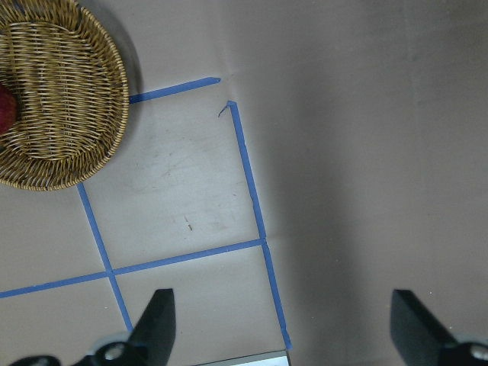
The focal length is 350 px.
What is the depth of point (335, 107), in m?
0.469
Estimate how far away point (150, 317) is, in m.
0.124
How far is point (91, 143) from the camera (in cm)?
47.3
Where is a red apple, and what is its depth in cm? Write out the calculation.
Pixel: (8, 99)
Edges: (8, 89), (8, 130)
Span in pixels = 130 - 89 = 41 px
True span ≈ 5.0 cm
Depth = focal length × true span / span in pixels = 350 × 5.0 / 41 = 42.7 cm
